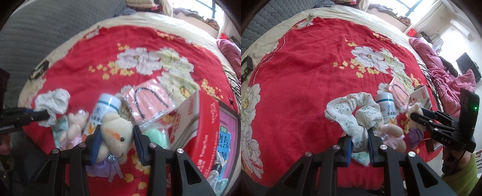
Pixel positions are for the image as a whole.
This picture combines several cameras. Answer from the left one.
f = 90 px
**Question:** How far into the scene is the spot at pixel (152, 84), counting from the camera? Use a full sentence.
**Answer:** Measured from the camera, the spot at pixel (152, 84) is 7.9 inches away.

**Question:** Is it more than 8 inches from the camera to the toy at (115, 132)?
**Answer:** no

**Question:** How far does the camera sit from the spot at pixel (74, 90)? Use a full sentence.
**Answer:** In camera coordinates, the spot at pixel (74, 90) has a depth of 9.7 inches.

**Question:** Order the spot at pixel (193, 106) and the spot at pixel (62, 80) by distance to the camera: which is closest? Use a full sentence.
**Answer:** Looking at the spot at pixel (193, 106) and the spot at pixel (62, 80), the camera sits closer to the spot at pixel (193, 106).

